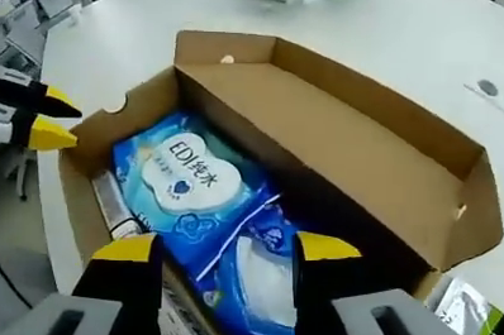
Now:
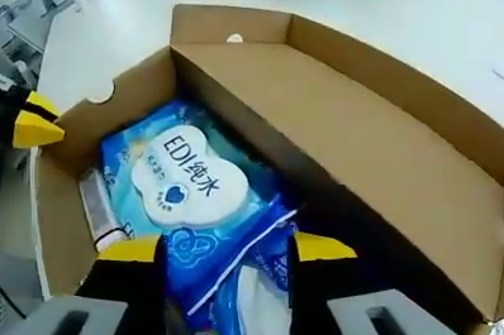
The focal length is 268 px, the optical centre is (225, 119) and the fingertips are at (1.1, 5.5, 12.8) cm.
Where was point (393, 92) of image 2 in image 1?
[363, 105]
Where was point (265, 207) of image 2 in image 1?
[254, 194]
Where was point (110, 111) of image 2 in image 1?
[121, 121]
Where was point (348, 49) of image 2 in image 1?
[326, 68]
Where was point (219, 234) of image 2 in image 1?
[219, 217]
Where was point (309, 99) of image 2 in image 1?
[289, 110]
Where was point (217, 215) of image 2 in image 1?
[217, 202]
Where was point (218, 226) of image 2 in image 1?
[218, 211]
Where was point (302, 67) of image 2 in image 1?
[286, 84]
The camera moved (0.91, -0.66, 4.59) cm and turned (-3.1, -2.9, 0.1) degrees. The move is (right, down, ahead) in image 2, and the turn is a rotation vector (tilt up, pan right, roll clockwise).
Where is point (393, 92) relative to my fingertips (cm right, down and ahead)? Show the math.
Match in image 1: (363, 105)
Lens distortion: too large to triangulate
Depth ≈ 20.9 cm
Right of the camera ≈ 15.3 cm
Down from the camera ≈ -2.4 cm
From the fingertips = (right, down, depth) - fingertips = (15.3, -2.4, 20.9) - (1.1, 5.5, 12.8) = (14.2, -7.9, 8.1) cm
Between the fingers? no
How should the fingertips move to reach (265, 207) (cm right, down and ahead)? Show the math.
Match in image 1: (254, 194)
Lens distortion: small
With the camera's turn undone = (254, 194) rotated by (3.1, 2.9, -0.1) degrees = (267, 179)
Disparity in y = 179 - 207 = -28 px
Pixels from centre = 179 - 119 = 60 px
Depth = (focal length · move down - pixels from centre · move ahead) / disparity = (268 · (-0.66) - 60 · 4.59) / (-28) = (-176.88 - 275.4) / (-28) = -452.28 / (-28) = 16.2 cm
Right of the camera ≈ 2.5 cm
Down from the camera ≈ 5.6 cm
From the fingertips = (right, down, depth) - fingertips = (2.5, 5.6, 16.2) - (1.1, 5.5, 12.8) = (1.4, 0.1, 3.4) cm
Between the fingers? no
